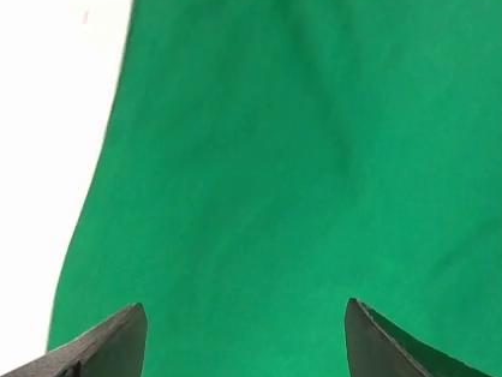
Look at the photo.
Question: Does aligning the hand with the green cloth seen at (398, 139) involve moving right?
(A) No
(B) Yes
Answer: B

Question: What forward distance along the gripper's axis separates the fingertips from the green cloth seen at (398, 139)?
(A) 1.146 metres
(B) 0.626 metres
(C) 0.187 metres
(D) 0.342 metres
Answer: C

